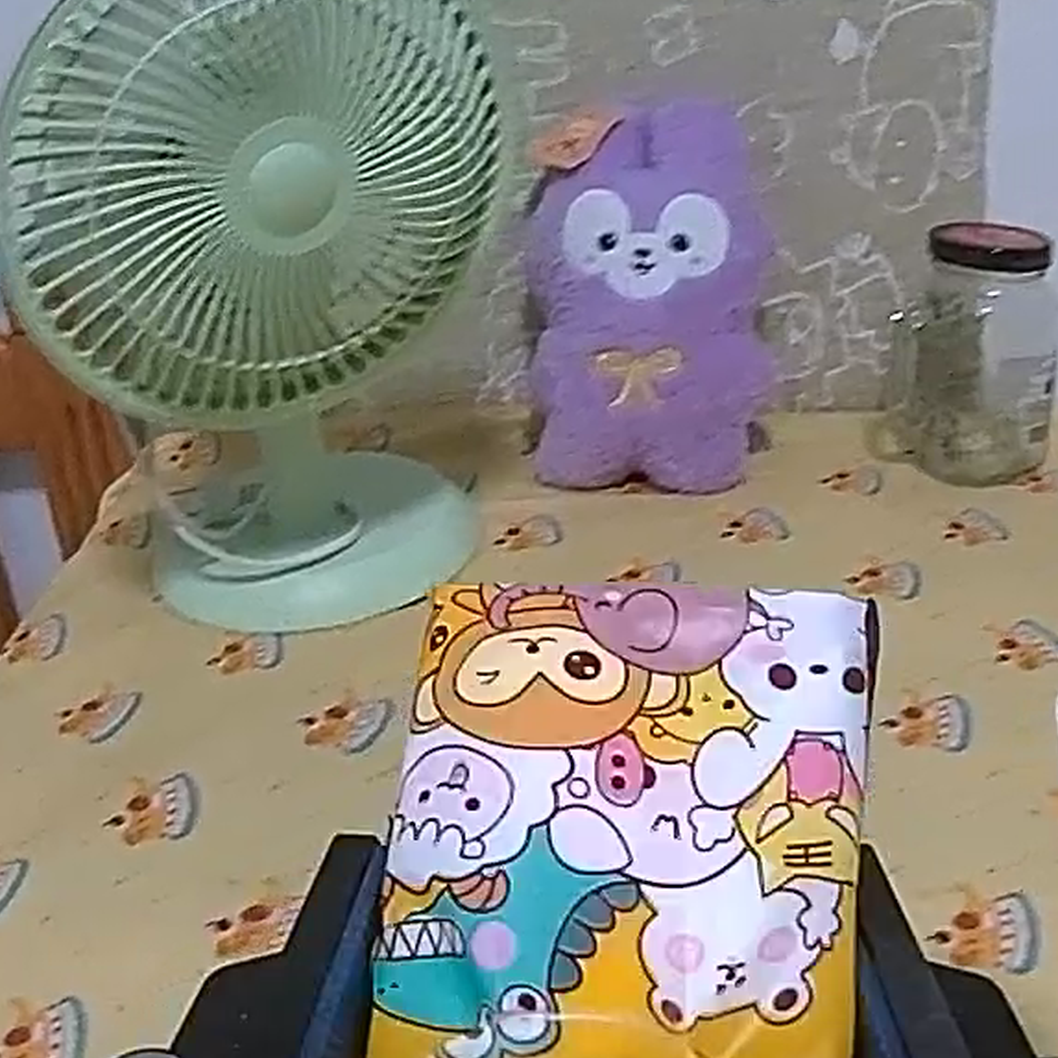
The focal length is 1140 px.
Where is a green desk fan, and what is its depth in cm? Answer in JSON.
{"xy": [266, 135], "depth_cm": 38.2}
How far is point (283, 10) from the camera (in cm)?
37.8
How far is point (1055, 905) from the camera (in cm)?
34.9
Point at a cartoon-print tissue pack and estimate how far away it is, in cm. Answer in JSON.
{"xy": [615, 937], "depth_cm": 10.0}
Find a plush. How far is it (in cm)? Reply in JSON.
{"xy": [647, 244], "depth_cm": 60.6}
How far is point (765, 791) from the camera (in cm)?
10.9
